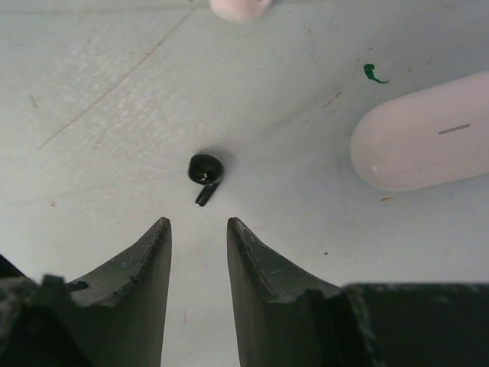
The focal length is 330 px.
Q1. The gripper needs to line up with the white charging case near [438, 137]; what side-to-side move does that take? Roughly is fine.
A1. Something like 9 centimetres to the right.

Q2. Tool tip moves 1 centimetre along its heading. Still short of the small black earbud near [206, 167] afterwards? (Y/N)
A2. Y.

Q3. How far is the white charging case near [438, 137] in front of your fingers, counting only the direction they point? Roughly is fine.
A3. Roughly 1 centimetre.

